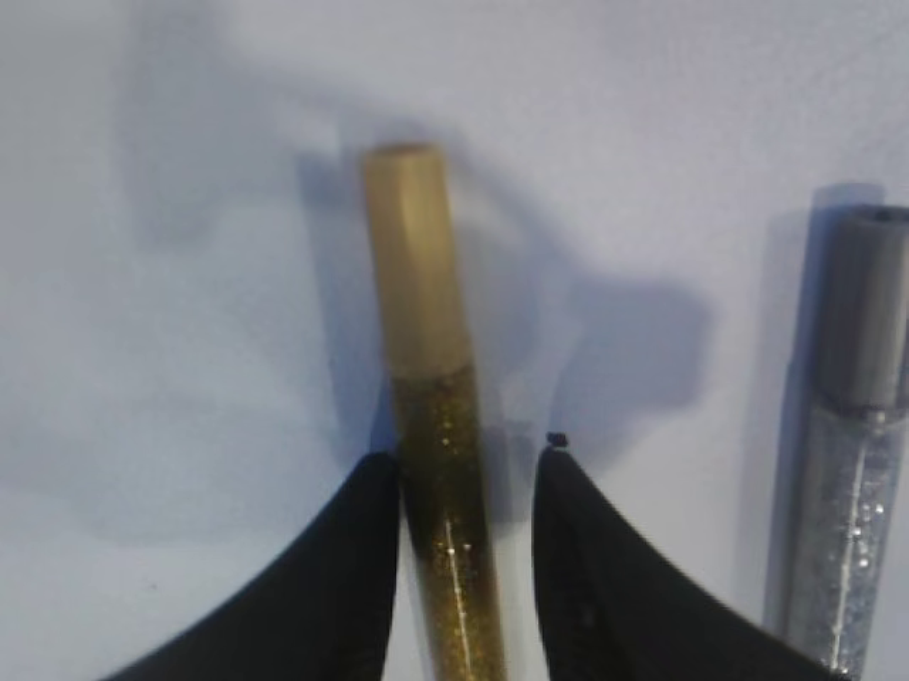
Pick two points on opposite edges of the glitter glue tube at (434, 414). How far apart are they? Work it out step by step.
Physical size ~ 1.3 cm
Opposite edges: (396, 420), (478, 409)
Size in pixels = sqrt((478 - 396)**2 + (420 - 409)**2) = 83 px
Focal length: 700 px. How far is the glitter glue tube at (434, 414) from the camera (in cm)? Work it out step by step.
Depth = focal length * physical size / size in pixels = 700 * 1.3 / 83 = 11.0 cm
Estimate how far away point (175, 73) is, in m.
0.09
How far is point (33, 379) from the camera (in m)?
0.11
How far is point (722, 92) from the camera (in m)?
0.10
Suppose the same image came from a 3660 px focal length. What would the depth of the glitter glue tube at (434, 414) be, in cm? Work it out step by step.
Depth = focal length * physical size / size in pixels = 3660 * 1.3 / 83 = 57.3 cm
